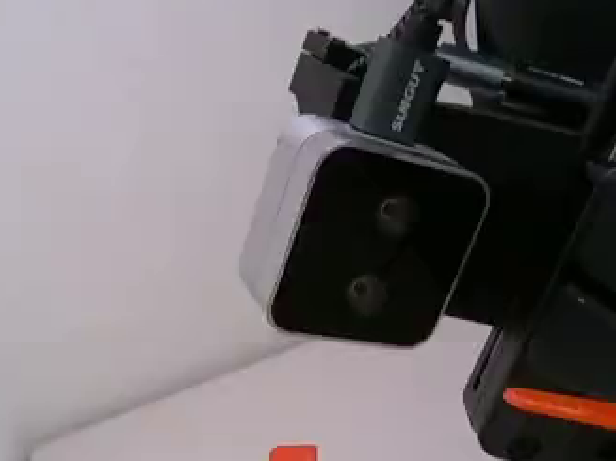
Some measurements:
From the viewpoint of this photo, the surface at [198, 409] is 918 millimetres away.
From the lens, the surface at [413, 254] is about 152 millimetres away.
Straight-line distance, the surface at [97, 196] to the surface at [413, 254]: 775 millimetres.
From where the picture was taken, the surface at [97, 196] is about 877 millimetres away.
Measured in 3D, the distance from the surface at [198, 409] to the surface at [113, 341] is 141 millimetres.
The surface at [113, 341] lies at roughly 938 millimetres from the camera.
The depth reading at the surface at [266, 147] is 898 millimetres.
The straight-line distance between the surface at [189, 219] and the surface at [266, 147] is 129 millimetres.
